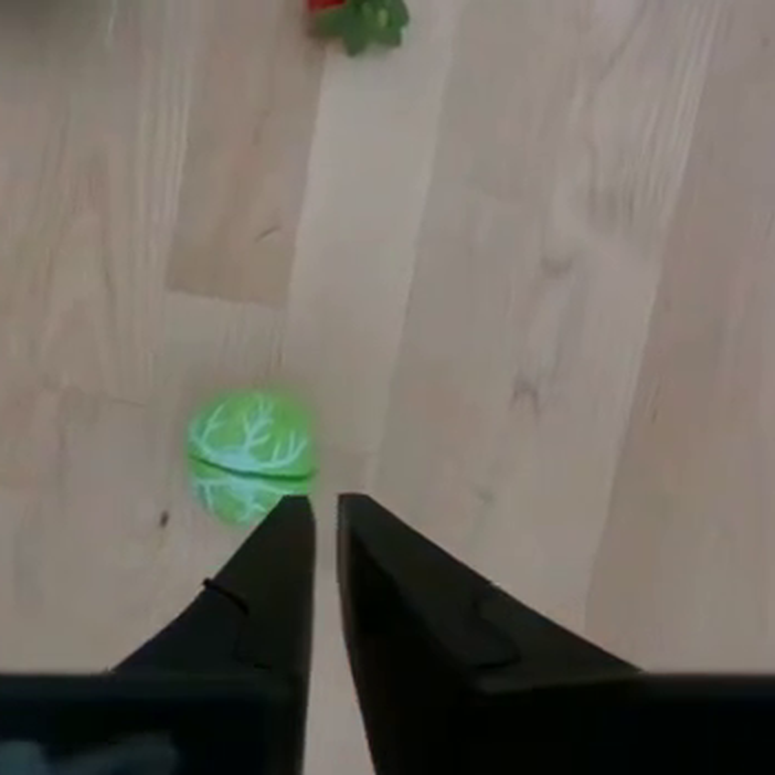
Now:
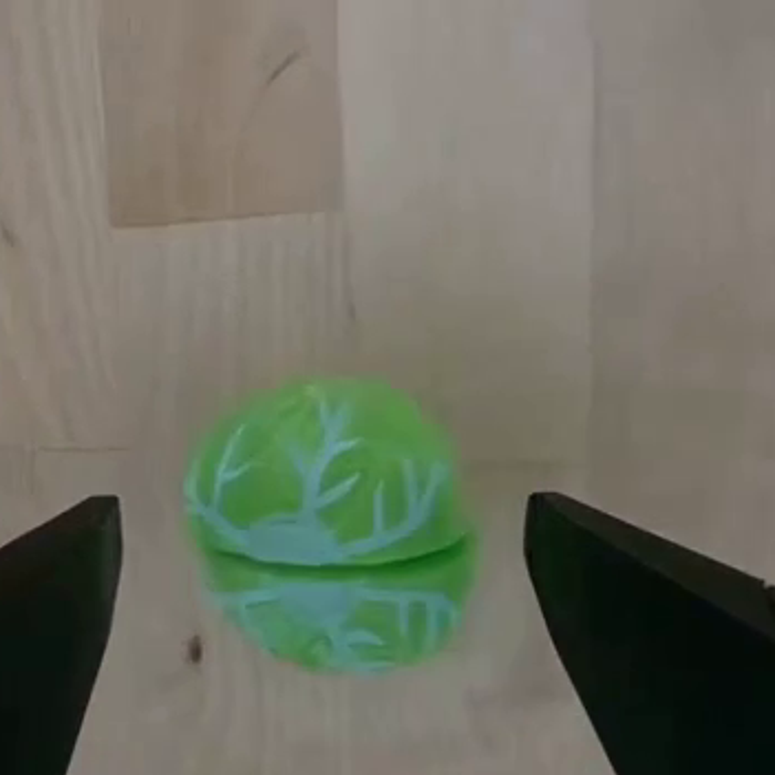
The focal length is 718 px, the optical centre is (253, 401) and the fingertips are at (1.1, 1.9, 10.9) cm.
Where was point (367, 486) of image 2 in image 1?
[274, 440]
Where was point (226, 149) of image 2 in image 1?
[233, 264]
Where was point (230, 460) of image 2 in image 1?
[215, 418]
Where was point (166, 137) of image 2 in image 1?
[203, 251]
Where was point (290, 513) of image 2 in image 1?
[238, 446]
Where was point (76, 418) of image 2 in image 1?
[125, 385]
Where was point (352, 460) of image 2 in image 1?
[269, 428]
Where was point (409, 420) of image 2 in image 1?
[299, 413]
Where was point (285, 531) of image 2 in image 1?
[235, 453]
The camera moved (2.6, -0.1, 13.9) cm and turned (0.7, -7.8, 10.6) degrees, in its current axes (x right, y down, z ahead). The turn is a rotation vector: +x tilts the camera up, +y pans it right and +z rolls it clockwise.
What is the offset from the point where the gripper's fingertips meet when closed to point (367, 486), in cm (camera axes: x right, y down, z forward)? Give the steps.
In image 1: (274, 440)
Lens distortion: small
With the camera's turn undone = (274, 440) rotated by (-0.7, 7.8, -10.6) degrees = (380, 436)
Parallax in y = 436 − 486 = -50 px
Pixels from centre = 436 − 401 = 35 px
Depth = (focal length × move down − pixels from centre × move ahead) ÷ parallax = (718 × (-0.1) − 35 × 13.9) ÷ (-50) = (-71.8 − 486.5) ÷ (-50) = -558.3 ÷ (-50) = 11.2 cm
Right of the camera = (x − centre x) × depth ÷ focal length = (367 − 253) × 11.2 ÷ 718 = 1.8 cm
Down from the camera = (y − centre y) × depth ÷ focal length = (486 − 401) × 11.2 ÷ 718 = 1.3 cm
Offset = (right, down, depth) − fingertips = (1.8, 1.3, 11.2) − (1.1, 1.9, 10.9) = (0.7, -0.6, 0.3) cm
Between the fingers? yes
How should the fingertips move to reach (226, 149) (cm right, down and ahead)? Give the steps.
In image 1: (233, 264)
Lens distortion: small
With the camera's turn undone = (233, 264) rotated by (-0.7, 7.8, -10.6) degrees = (306, 270)
Parallax in y = 270 − 149 = 121 px
Pixels from centre = 270 − 401 = -131 px
Depth = (focal length × move down − pixels from centre × move ahead) ÷ parallax = (718 × (-0.1) − (-131) × 13.9) ÷ 121 = (-71.8 − (-1820.9)) ÷ 121 = 1749.1 ÷ 121 = 14.5 cm
Right of the camera = (x − centre x) × depth ÷ focal length = (226 − 253) × 14.5 ÷ 718 = -0.5 cm
Down from the camera = (y − centre y) × depth ÷ focal length = (149 − 401) × 14.5 ÷ 718 = -5.1 cm
Offset = (right, down, depth) − fingertips = (-0.5, -5.1, 14.5) − (1.1, 1.9, 10.9) = (-1.6, -7.0, 3.6) cm
Between the fingers? no
